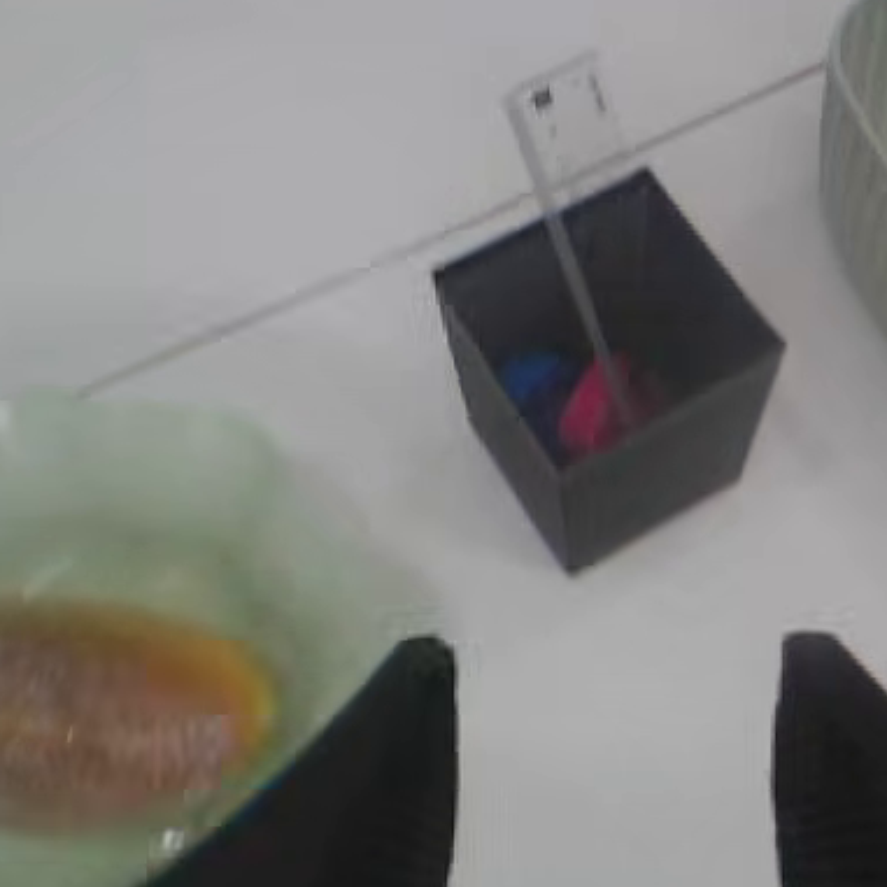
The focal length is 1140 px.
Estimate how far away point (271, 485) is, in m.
0.351
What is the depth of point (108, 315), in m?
0.430
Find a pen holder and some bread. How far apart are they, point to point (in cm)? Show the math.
Pen holder: at (627, 464), depth ≈ 30.9 cm
Bread: at (77, 711), depth ≈ 30.8 cm
Difference in the image plane ≈ 16.1 cm
Depth difference = 30.9 - 30.8 = 0.1 cm
Distance = √(difference in the image plane² + depth difference²) = √(16.1² + 0.1²) = 16.1 cm
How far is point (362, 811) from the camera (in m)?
0.084
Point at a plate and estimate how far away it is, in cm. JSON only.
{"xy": [15, 478], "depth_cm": 36.5}
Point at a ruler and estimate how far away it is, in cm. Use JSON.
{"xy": [573, 220], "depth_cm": 32.7}
